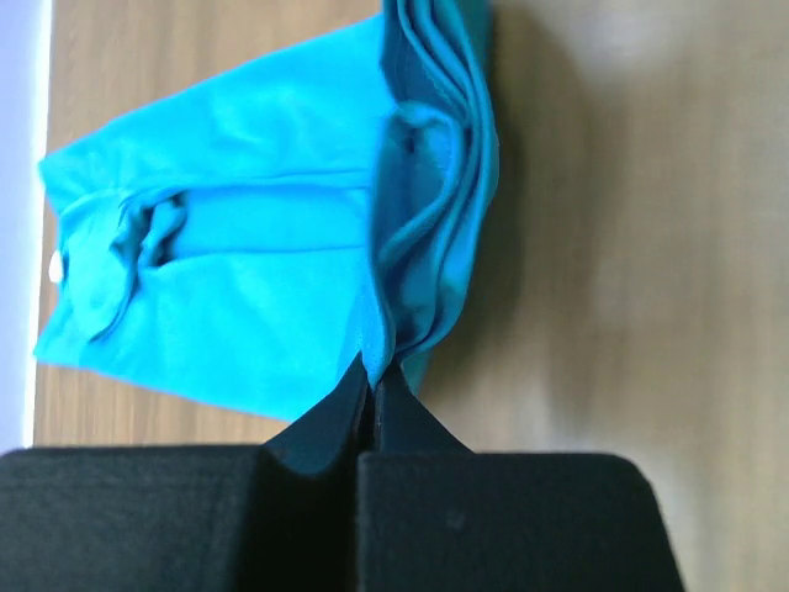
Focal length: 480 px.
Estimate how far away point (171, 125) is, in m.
0.358
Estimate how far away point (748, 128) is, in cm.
16.9
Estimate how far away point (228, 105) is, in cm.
31.8
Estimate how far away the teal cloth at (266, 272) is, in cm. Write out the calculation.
Real span ≈ 22.3 cm
Edge pixels: (266, 57), (266, 415)
Span in pixels = 415 - 57 = 358 px
Distance from the camera = focal length * real span / span in pixels = 480 * 22.3 / 358 = 29.9 cm
